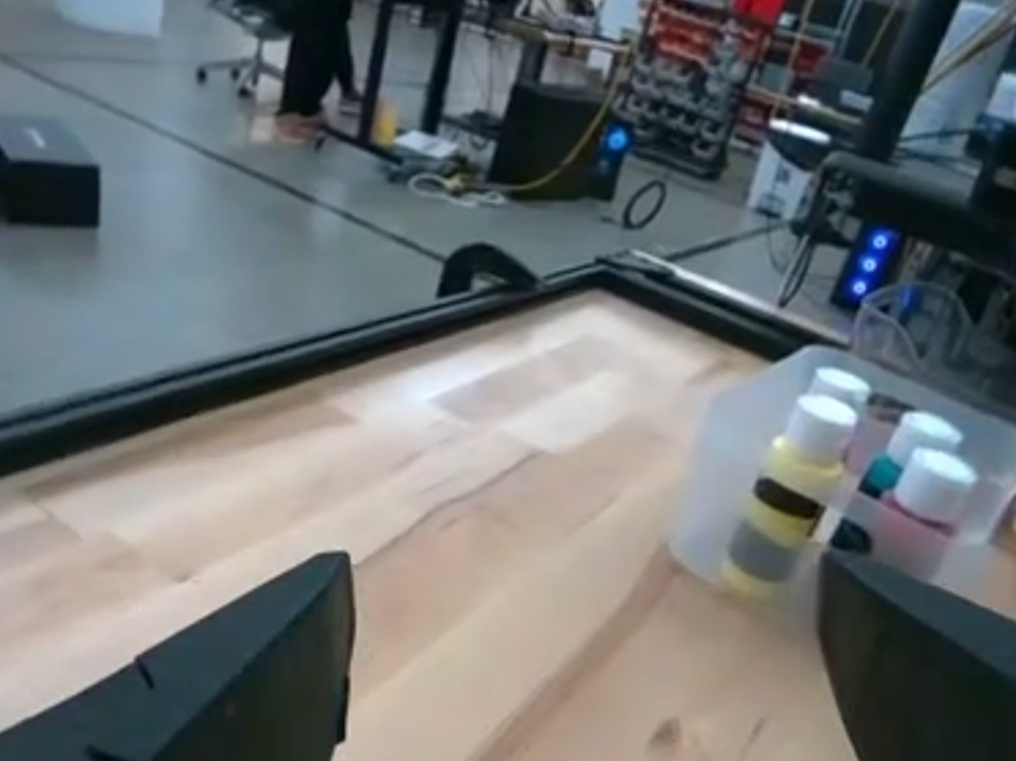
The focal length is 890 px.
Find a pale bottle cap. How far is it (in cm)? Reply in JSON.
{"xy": [937, 480], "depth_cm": 36.5}
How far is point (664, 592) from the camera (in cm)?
41.9
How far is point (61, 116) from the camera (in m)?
4.135
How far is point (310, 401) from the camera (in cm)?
50.2
